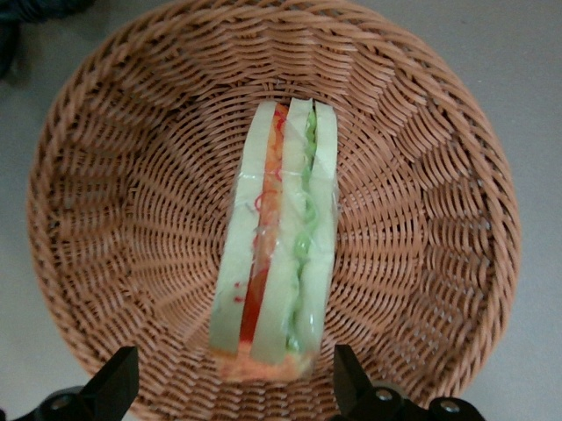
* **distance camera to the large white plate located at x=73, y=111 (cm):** not in view
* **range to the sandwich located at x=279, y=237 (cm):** 16
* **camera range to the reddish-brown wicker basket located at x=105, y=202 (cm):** 23
